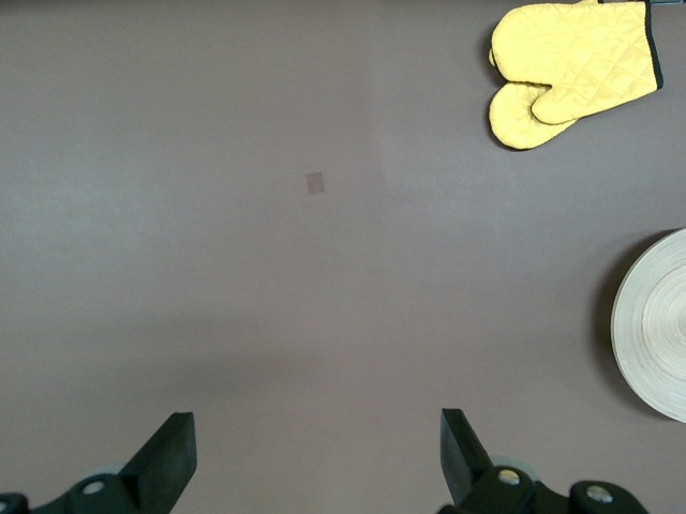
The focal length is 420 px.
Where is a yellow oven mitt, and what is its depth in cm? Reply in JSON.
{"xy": [569, 69], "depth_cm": 58.0}
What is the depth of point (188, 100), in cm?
60.2
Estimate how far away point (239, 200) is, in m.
0.61
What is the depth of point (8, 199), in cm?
60.6
